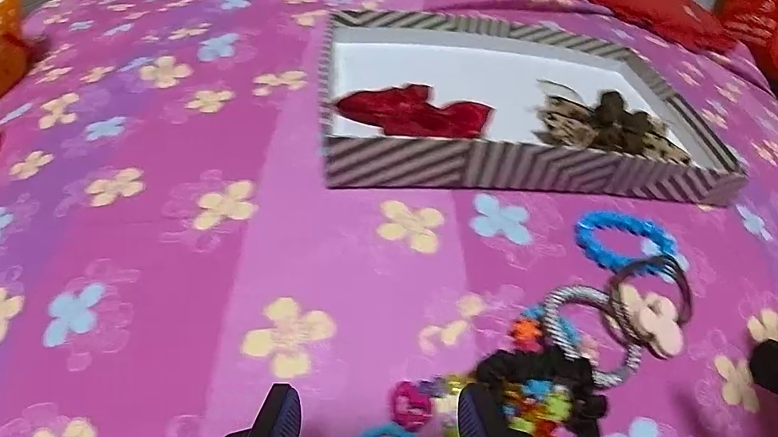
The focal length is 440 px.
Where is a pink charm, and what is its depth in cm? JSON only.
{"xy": [410, 403], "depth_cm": 17.1}
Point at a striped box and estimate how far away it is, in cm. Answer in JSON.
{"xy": [354, 159], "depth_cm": 23.0}
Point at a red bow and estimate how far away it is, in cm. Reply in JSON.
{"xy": [422, 120], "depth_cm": 26.1}
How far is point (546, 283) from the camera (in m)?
0.22
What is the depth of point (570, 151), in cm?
22.9
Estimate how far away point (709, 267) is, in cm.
23.3
